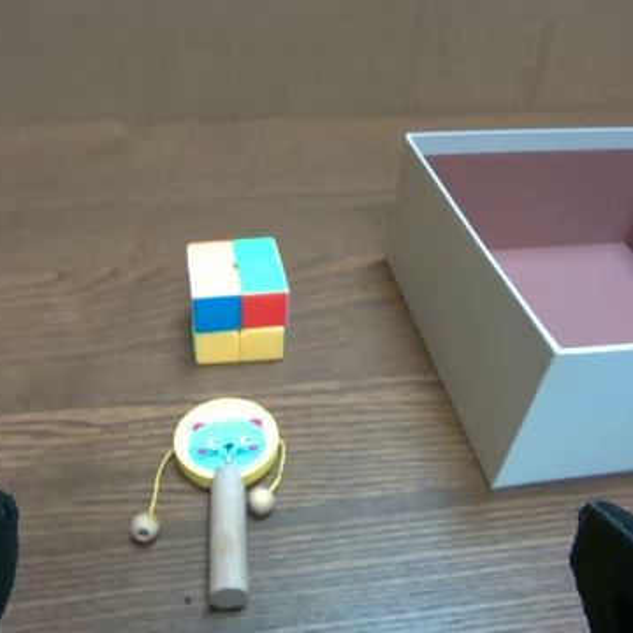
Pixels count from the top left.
Lining my fingers up with the yellow cat-face rattle takes a sideways move of 0.032 m left.
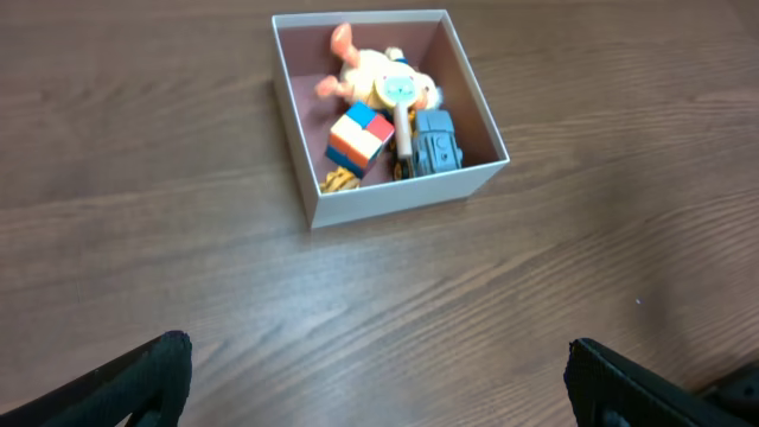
Lining my fingers up with the toy truck takes a sideways move of 0.058 m right.
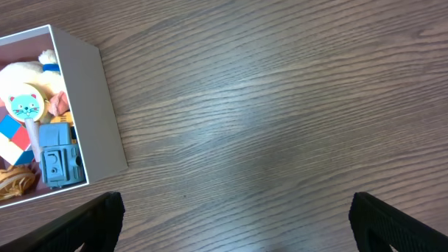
Lining my fingers up with the blue toy at (60, 163) takes a sideways move of 0.213 m left.
